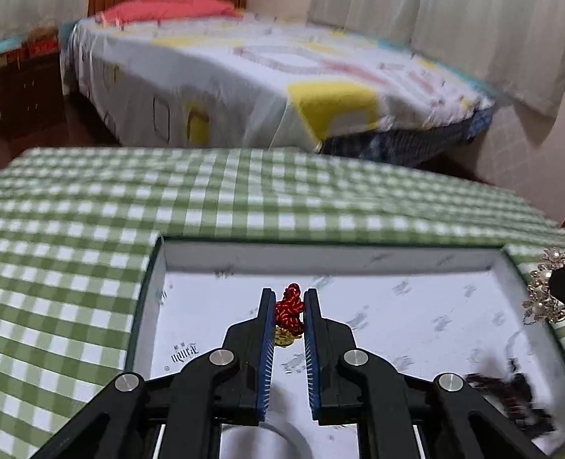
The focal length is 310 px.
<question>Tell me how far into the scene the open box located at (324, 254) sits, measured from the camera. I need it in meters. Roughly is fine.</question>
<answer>About 0.23 m.</answer>
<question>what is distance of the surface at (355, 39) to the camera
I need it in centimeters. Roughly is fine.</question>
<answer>That's 135 cm.</answer>
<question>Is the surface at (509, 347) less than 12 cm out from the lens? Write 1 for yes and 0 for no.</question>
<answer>0</answer>
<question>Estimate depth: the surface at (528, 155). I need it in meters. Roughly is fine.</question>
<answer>1.18 m or so.</answer>
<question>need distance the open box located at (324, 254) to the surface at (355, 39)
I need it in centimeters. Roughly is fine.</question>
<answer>They're about 155 cm apart.</answer>
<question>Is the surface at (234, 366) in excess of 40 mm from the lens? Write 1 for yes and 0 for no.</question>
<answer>1</answer>
